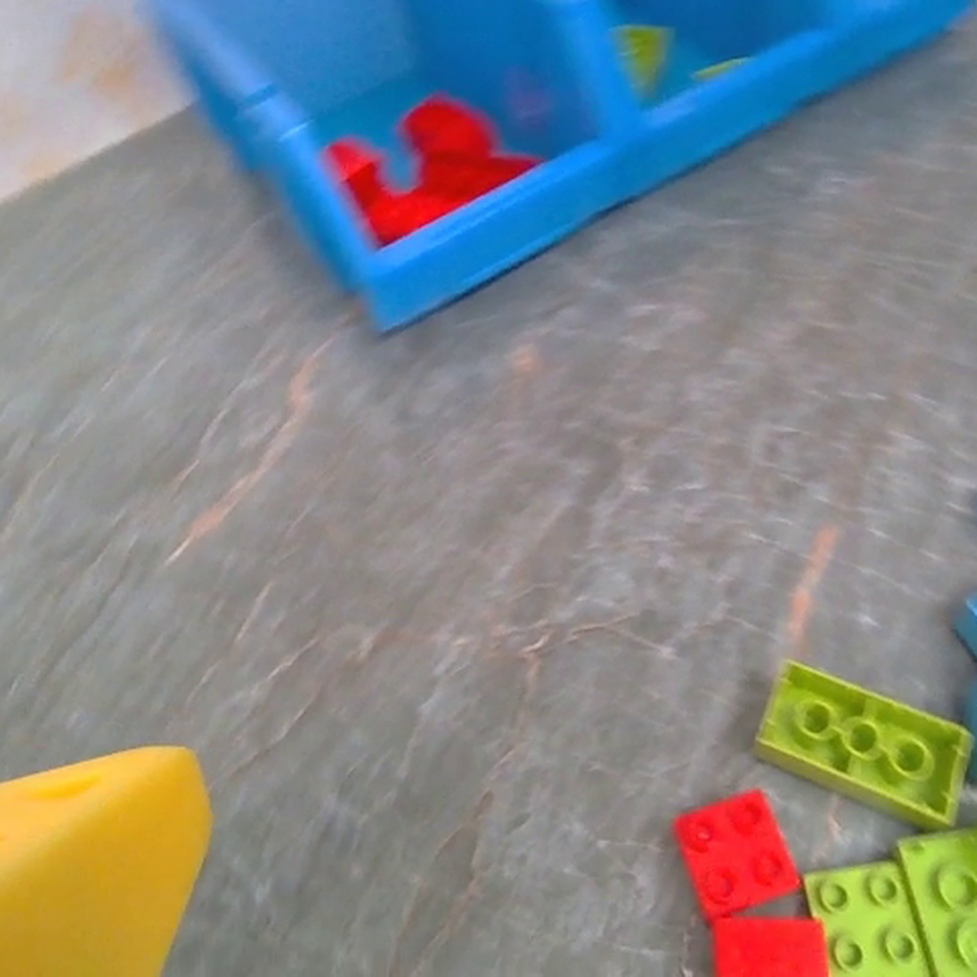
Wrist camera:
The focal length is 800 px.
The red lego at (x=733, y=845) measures 3.1 centimeters across.
